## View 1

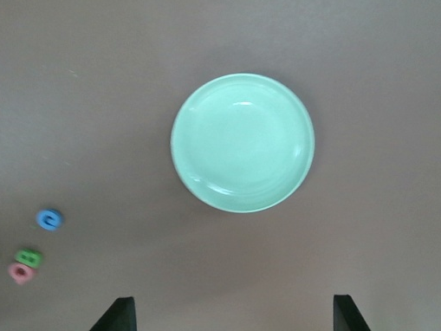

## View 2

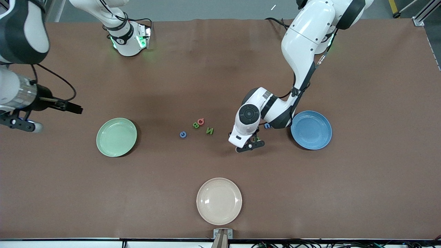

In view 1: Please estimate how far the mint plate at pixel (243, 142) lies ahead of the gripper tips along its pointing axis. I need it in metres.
0.336
